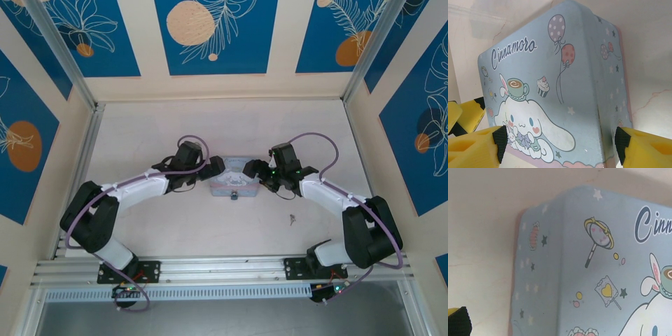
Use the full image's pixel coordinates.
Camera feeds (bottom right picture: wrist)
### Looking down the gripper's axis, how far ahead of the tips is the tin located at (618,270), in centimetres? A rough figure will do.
3 centimetres or so.

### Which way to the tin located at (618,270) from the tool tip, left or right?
Pretty sure it's right.

